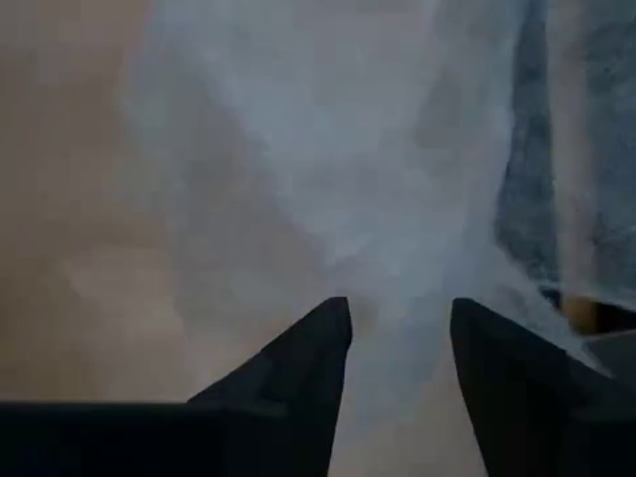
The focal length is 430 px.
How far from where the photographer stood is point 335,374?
0.082 m

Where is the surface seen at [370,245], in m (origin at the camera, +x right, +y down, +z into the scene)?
(0.024, 0.003, 0.196)

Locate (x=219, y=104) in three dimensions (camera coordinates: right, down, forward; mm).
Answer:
(-42, -57, 187)

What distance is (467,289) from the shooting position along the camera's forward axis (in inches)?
7.63

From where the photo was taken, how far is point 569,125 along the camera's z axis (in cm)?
18.8

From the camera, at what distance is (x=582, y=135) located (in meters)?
0.188

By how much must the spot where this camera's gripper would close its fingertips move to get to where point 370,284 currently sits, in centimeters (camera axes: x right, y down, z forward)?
(0.4, 0.2, 9.1)

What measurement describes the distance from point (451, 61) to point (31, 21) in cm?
17.4

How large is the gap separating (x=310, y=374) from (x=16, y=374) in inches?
7.12

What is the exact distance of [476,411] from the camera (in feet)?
0.281

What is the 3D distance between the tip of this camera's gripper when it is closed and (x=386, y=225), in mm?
92

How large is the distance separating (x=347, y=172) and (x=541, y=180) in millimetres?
90

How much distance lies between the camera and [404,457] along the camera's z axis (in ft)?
0.683

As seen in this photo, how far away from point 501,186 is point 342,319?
13.5 cm

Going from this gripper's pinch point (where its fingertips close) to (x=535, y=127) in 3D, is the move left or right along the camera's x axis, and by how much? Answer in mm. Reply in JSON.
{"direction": "right", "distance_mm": 80}

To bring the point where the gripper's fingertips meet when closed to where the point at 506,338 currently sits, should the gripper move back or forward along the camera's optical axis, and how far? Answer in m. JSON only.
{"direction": "back", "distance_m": 0.032}

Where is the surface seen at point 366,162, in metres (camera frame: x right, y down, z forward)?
(0.022, -0.034, 0.193)

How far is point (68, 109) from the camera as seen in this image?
183mm

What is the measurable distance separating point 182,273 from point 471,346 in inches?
5.47

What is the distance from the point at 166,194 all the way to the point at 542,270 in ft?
0.554

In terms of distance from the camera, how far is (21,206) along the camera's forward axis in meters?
0.185

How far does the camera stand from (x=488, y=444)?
80mm
